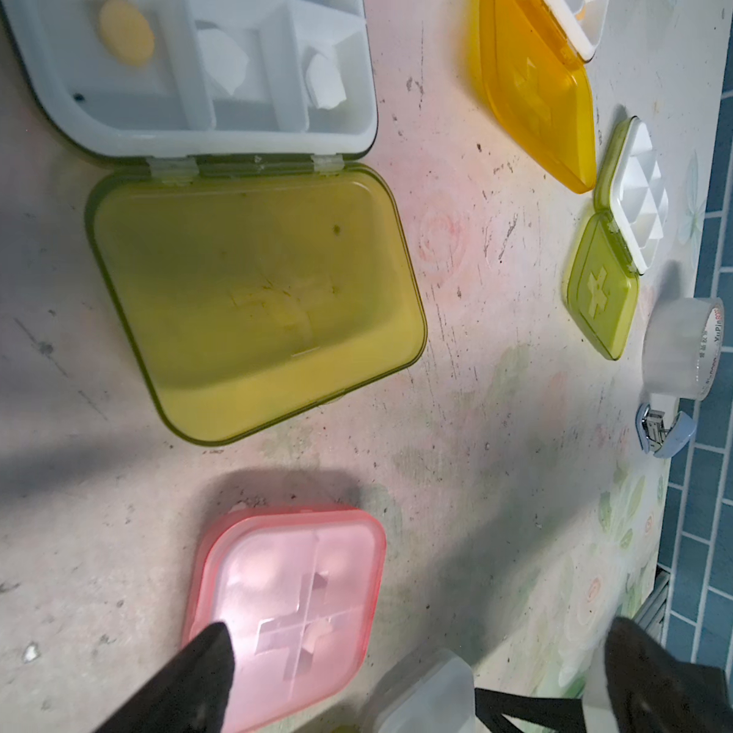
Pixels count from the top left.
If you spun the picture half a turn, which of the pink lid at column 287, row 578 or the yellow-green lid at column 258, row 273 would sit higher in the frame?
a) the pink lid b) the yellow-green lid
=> a
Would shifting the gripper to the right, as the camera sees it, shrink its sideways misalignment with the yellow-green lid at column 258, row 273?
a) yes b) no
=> b
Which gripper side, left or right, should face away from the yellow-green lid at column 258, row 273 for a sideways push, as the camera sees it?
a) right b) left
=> a
